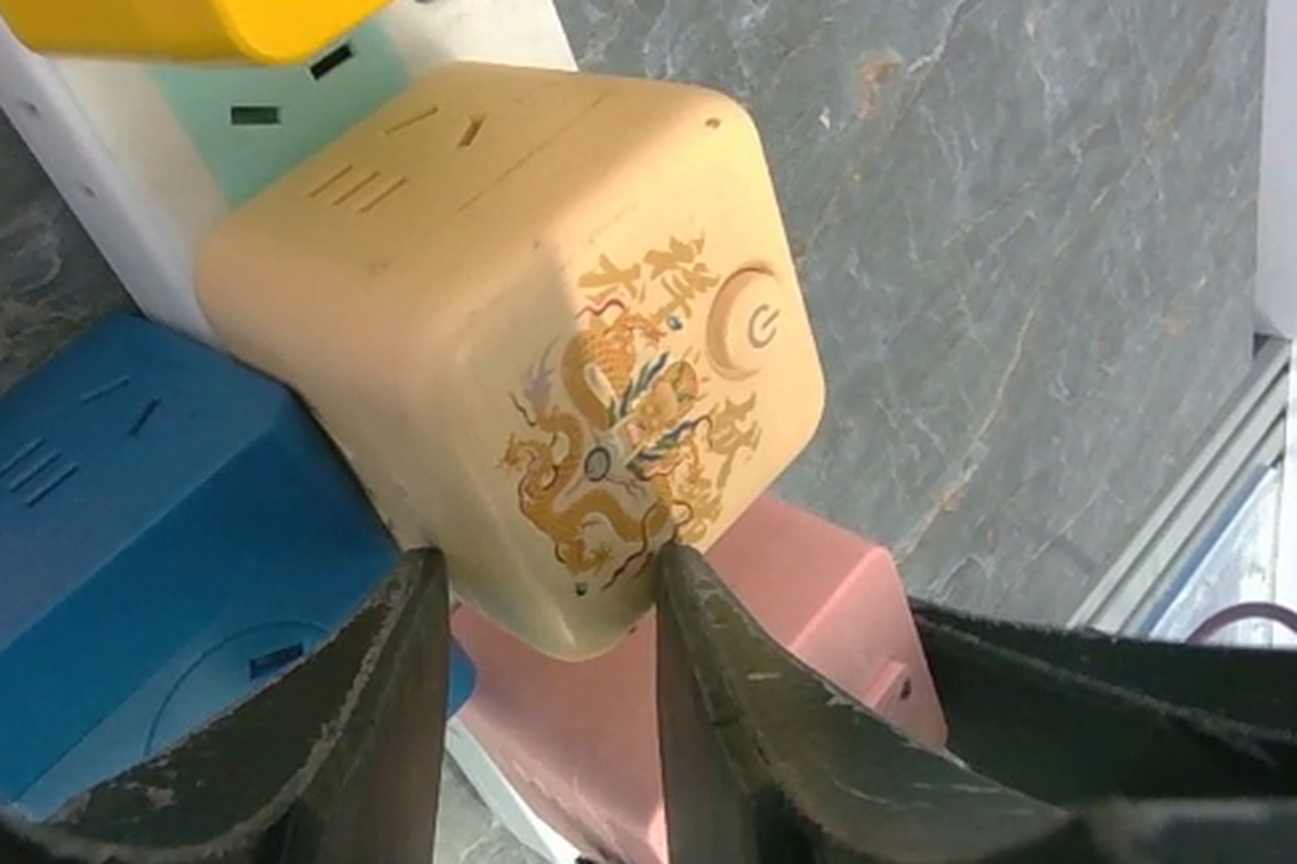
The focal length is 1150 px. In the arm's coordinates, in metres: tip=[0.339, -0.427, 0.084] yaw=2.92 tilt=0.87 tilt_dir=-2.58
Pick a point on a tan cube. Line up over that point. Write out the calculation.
Tan cube: at (506, 280)
Spot straight below the gripper: (545, 567)
Error right in the image ≈ -0.014 m
Error up in the image ≈ 0.041 m
Image right, in the arm's axes = (cos(yaw), sin(yaw)) = (cos(2.92), sin(2.92)) = (-0.976, 0.220)
Image up, in the arm's axes = (-sin(yaw), cos(yaw)) = (-0.220, -0.976)
Move = error right × image right + error up × image up = -0.014 × (-0.976, 0.220) + 0.041 × (-0.220, -0.976) = (0.005, -0.043) m
New position = tip + move = (0.339, -0.427) + (0.005, -0.043) = (0.344, -0.470) m
Length of the move = √(0.005² + (-0.043)²) = 0.043 m
Lined up before the move (within 0.02 m)? 0.043 ≥ 0.02, so no
